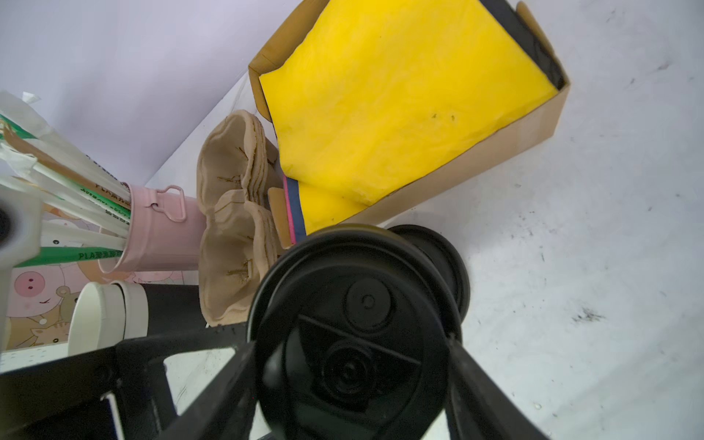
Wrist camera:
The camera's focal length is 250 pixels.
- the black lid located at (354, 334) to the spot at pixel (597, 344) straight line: 15.2cm.
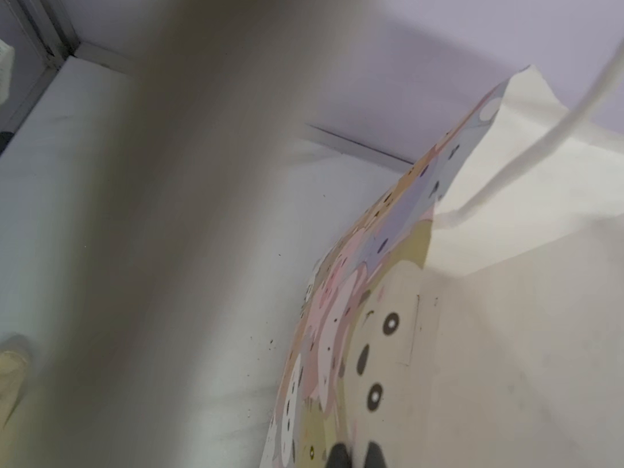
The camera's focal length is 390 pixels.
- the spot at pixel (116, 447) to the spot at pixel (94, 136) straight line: 28.5cm.
